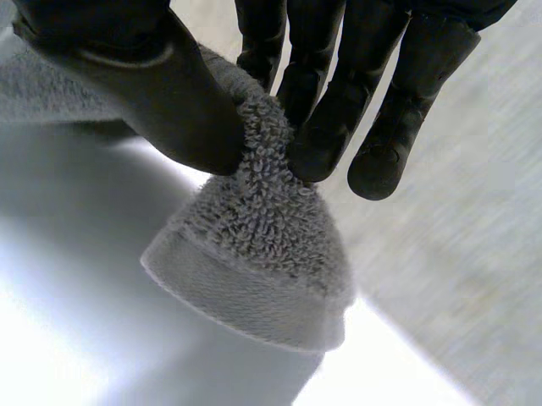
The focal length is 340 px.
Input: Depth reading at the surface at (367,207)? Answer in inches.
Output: 24.3
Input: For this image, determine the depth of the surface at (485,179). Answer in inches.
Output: 20.8
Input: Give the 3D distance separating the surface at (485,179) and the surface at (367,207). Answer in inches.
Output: 7.5
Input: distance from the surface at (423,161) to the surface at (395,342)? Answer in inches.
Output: 12.2
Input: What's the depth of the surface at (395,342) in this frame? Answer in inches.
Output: 21.9
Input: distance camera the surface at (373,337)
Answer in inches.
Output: 20.7
